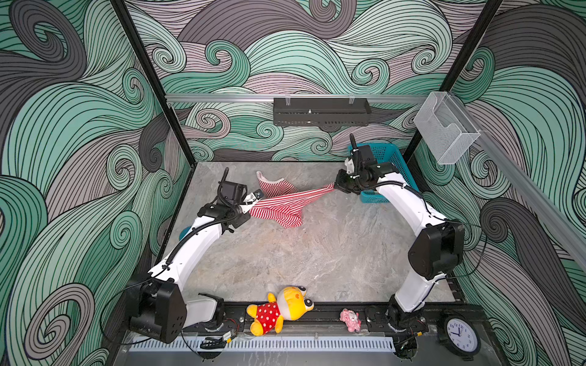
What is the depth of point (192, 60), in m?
0.855
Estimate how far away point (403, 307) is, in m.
0.630
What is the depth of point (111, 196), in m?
0.711
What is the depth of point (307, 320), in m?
0.761
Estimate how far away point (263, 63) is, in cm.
87.7
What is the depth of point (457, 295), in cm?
82.3
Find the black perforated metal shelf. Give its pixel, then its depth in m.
(351, 111), 0.970 m
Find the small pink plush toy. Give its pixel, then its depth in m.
(352, 320), 0.716 m
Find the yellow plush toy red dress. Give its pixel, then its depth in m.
(291, 303), 0.712 m
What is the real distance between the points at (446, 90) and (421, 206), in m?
0.686
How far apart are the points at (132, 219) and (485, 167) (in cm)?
126.2
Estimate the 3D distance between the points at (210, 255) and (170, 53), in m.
0.799
